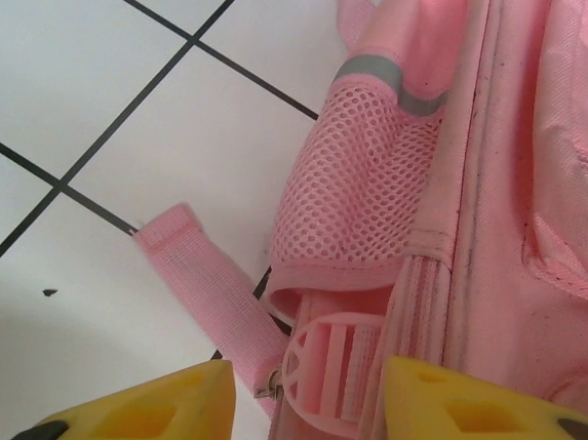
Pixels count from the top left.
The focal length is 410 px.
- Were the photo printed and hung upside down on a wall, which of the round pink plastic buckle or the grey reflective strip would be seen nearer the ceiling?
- the round pink plastic buckle
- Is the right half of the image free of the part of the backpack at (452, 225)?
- no
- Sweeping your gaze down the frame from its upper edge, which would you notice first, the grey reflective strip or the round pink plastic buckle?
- the grey reflective strip
